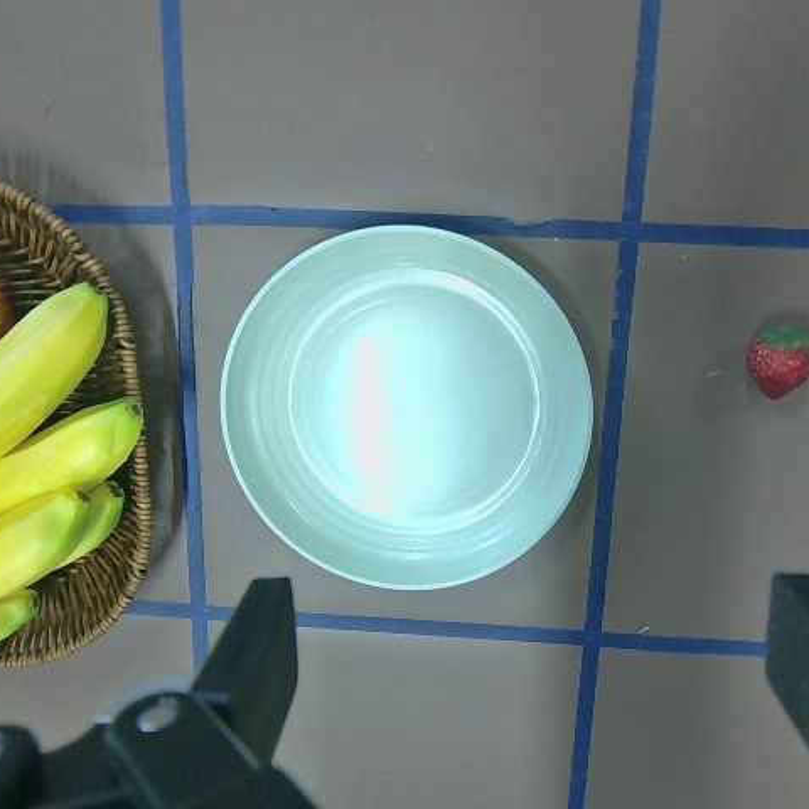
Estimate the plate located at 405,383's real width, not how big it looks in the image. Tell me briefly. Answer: roughly 196 mm
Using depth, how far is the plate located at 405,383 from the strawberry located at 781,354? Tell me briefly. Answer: Estimated: 195 mm.
